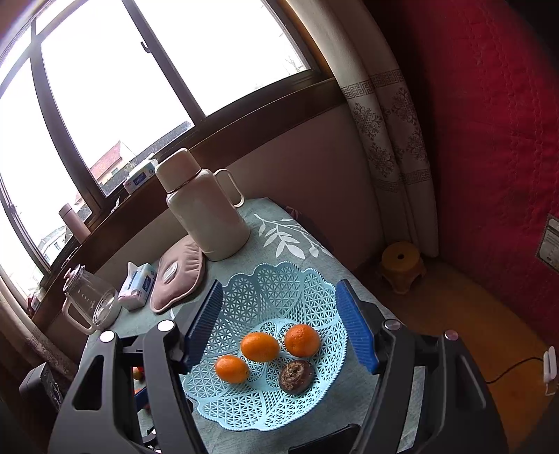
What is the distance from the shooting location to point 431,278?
0.847 meters

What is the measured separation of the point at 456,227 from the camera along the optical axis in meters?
0.702

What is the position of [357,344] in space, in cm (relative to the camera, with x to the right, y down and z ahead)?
(3.6, 5.1, 8.1)

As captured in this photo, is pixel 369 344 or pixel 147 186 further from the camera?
pixel 147 186

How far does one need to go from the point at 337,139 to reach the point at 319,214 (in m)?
0.312

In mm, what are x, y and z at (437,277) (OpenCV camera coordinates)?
(797, 241, 828)

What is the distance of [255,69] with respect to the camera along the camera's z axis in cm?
67.8

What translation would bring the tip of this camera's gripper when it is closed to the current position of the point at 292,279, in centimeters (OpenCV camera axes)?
(1.9, 3.0, 14.9)

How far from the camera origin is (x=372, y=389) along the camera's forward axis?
149 mm

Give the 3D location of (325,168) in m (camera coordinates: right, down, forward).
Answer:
(0.187, -0.236, 0.793)

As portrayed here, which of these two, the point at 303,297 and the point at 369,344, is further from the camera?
the point at 303,297

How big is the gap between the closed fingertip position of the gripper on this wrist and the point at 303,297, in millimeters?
149

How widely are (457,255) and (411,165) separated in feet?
1.658

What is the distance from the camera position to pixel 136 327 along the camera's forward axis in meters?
0.400

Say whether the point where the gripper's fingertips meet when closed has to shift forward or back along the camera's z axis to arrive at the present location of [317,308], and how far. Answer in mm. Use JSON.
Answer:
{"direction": "forward", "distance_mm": 115}

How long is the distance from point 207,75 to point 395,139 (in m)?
0.742

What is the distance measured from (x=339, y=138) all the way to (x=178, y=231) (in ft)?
2.277

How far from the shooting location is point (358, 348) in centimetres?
7.8

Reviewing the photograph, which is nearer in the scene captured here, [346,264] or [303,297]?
[303,297]

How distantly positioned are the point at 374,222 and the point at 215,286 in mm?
1023

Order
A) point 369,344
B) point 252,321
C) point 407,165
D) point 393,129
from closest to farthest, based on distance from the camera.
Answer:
point 369,344 < point 252,321 < point 393,129 < point 407,165

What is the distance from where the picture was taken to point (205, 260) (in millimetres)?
492

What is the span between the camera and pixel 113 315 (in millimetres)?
481

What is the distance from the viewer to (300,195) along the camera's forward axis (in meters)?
0.799

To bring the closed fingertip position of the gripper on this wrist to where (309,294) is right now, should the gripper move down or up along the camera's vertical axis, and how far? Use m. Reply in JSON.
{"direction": "down", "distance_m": 0.045}

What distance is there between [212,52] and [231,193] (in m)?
0.619

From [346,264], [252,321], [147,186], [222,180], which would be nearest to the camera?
[252,321]
